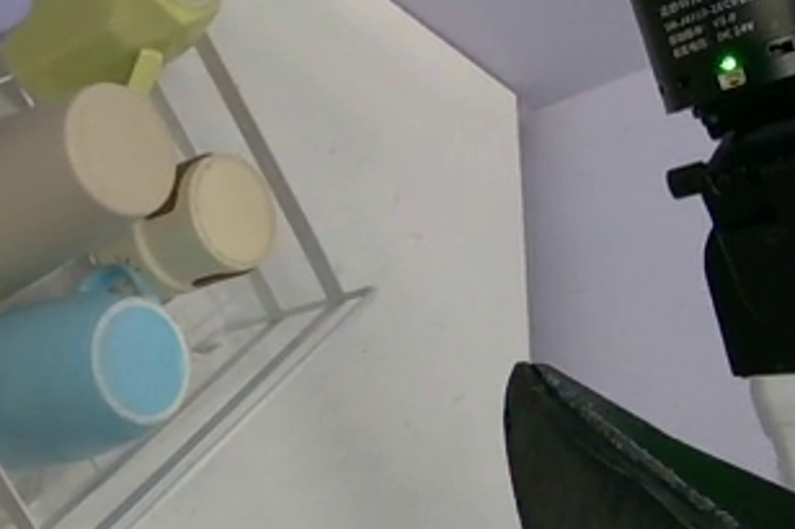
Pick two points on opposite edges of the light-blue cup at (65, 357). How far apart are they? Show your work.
Physical span ≈ 7.4 cm
Edge pixels: (43, 303), (105, 451)
Apparent span = √((105 - 43)² + (451 - 303)²) = 160 px
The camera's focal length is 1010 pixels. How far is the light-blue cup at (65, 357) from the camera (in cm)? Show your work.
Depth = focal length · physical span / apparent span = 1010 · 7.4 / 160 = 46.7 cm
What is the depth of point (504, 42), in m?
1.021
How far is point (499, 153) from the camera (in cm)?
104.6
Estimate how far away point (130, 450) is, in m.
0.618
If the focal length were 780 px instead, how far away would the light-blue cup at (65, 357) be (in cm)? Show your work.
Depth = focal length · physical span / apparent span = 780 · 7.4 / 160 = 36.1 cm
